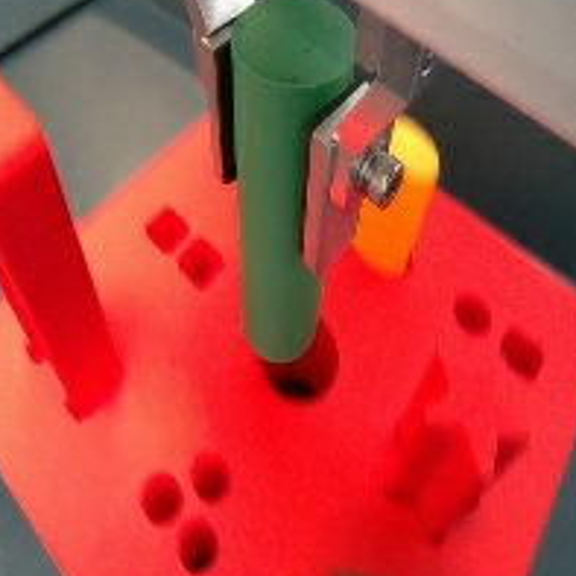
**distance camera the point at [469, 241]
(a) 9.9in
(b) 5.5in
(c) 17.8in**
a

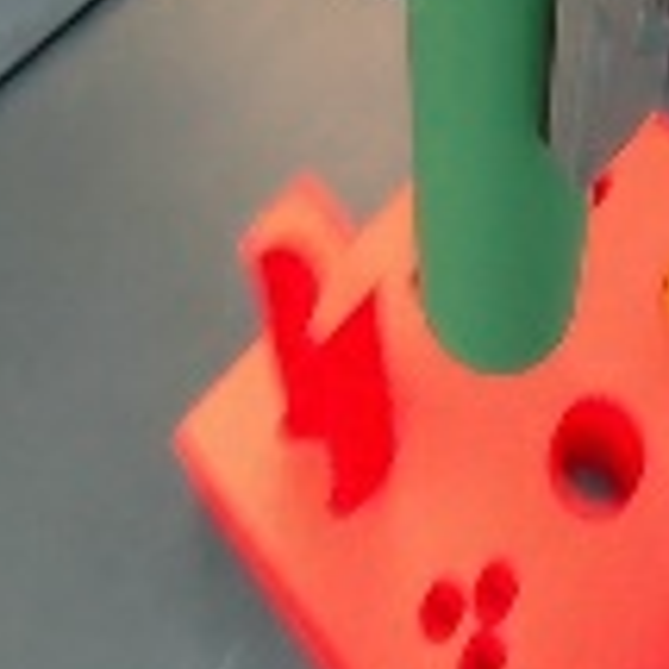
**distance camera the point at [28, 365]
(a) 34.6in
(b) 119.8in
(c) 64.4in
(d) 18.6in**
d

